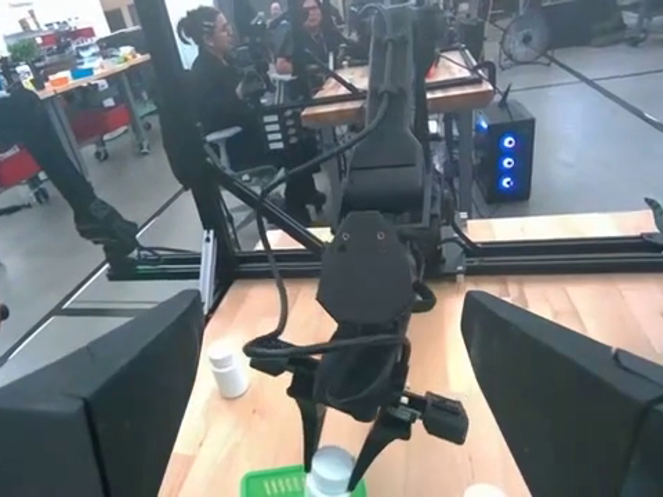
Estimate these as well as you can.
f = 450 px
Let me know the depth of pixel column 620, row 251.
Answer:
Approximately 0.71 m
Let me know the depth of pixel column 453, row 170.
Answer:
Approximately 2.40 m
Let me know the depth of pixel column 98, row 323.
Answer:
Approximately 2.14 m
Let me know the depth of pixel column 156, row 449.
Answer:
Approximately 0.08 m
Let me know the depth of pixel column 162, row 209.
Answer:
Approximately 3.27 m
